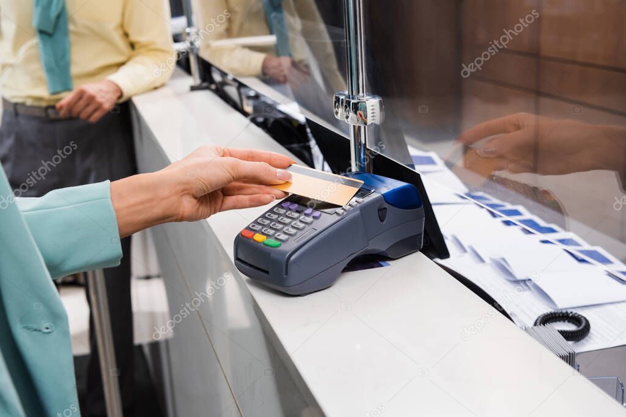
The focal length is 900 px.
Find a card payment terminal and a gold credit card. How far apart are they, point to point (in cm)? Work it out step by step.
Card payment terminal: at (330, 235), depth ≈ 77.5 cm
Gold credit card: at (320, 185), depth ≈ 83.0 cm
Difference in the image plane ≈ 4.5 cm
Depth difference = 83.0 - 77.5 = 5.5 cm
Total distance = √(difference in the image plane² + depth difference²) = √(4.5² + 5.5²) = 7.1 cm
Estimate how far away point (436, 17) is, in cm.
77.3
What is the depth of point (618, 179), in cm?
65.1
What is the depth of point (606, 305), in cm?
76.6
